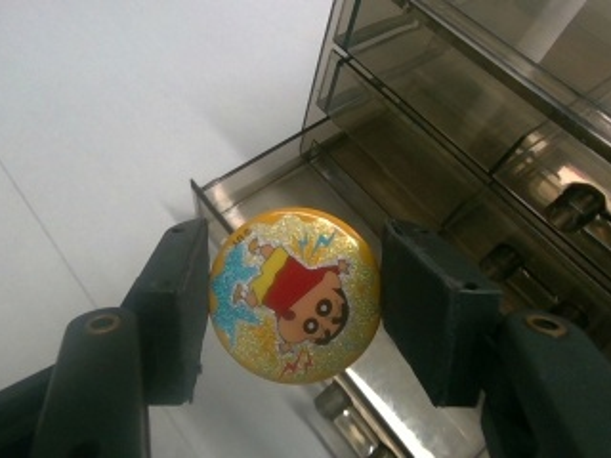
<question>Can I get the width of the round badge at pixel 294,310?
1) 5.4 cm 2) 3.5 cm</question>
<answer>2) 3.5 cm</answer>
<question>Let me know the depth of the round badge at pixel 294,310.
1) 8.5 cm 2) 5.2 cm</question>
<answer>1) 8.5 cm</answer>
